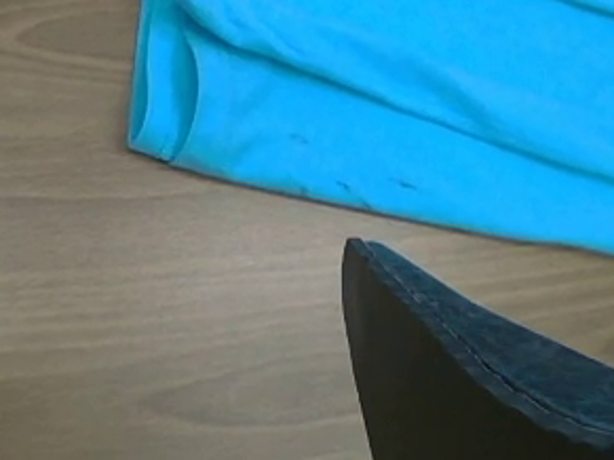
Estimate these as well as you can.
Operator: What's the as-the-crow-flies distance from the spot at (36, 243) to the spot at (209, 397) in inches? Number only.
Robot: 3.5
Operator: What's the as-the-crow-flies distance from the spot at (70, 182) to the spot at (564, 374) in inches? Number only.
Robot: 9.8
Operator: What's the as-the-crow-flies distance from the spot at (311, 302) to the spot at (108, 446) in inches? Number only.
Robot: 3.9
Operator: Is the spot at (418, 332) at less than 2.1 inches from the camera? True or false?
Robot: false
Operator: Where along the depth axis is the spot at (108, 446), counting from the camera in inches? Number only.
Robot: 11.8
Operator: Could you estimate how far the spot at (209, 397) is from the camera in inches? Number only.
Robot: 12.5
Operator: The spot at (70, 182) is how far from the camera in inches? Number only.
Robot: 12.1
